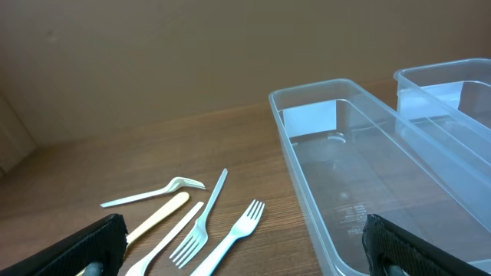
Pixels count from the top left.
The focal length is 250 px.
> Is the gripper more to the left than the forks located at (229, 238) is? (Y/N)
N.
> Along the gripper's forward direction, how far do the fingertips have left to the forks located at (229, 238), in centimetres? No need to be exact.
14 centimetres.
